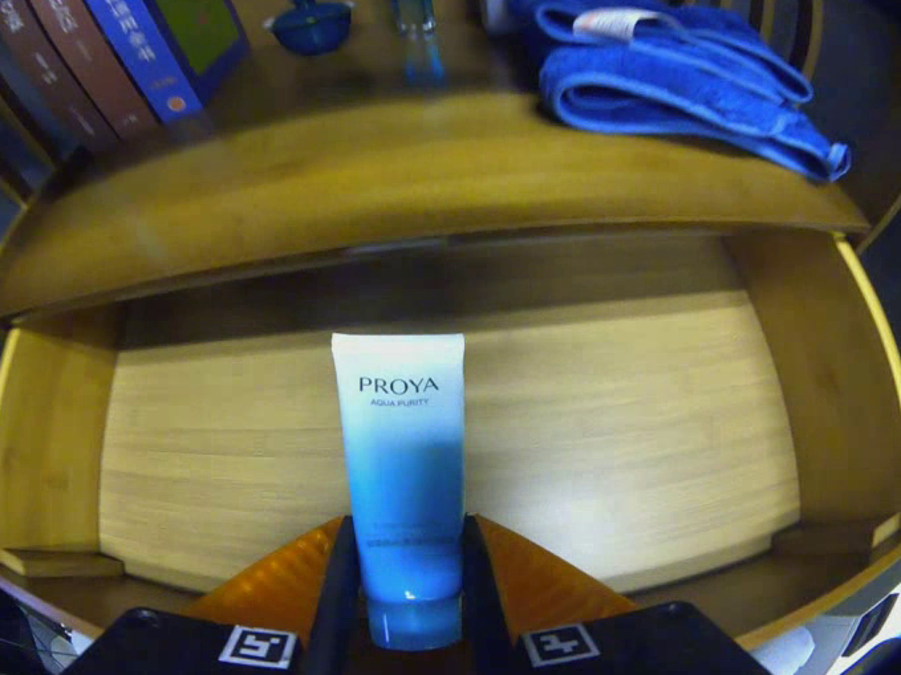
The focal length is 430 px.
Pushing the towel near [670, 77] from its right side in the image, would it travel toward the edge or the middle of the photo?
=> The middle
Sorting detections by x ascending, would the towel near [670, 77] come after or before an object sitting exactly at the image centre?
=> After
